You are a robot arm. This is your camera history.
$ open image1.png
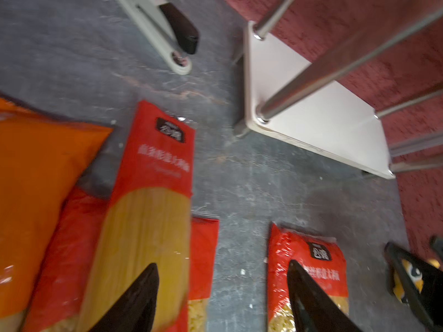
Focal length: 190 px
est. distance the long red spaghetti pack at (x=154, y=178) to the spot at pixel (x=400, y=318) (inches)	26
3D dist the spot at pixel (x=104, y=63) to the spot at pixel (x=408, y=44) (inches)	26
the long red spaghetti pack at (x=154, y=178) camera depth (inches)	8
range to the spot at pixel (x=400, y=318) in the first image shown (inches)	18
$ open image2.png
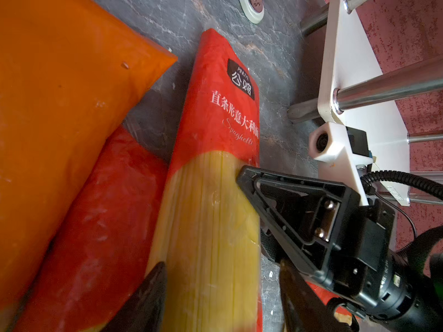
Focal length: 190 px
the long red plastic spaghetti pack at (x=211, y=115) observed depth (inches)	5
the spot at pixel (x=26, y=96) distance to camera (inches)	3
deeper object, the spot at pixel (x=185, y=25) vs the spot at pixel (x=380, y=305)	spot at pixel (x=185, y=25)
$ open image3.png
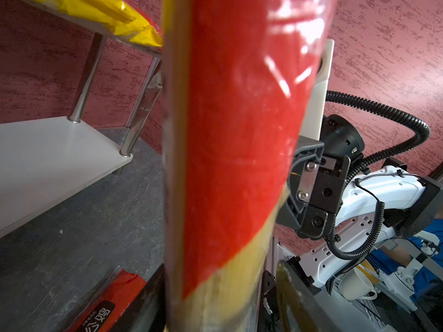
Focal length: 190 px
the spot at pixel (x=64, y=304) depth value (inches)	11
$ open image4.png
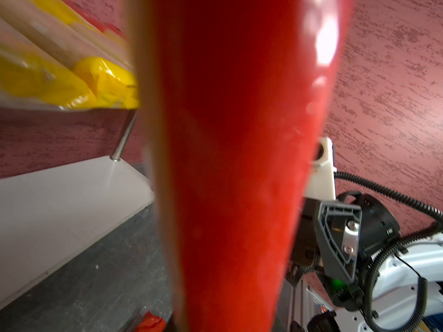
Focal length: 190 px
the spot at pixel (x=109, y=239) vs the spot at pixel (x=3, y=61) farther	spot at pixel (x=109, y=239)
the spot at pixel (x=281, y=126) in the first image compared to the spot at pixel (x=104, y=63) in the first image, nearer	spot at pixel (x=104, y=63) in the first image
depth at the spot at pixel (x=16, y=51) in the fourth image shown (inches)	3
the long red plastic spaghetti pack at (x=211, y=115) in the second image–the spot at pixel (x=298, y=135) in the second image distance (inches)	8
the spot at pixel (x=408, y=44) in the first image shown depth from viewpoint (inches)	17
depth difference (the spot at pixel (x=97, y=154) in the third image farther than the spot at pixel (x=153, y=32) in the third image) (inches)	10
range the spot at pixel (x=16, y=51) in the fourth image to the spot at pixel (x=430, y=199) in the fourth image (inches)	34
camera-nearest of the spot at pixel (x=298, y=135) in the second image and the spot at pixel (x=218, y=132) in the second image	spot at pixel (x=218, y=132) in the second image
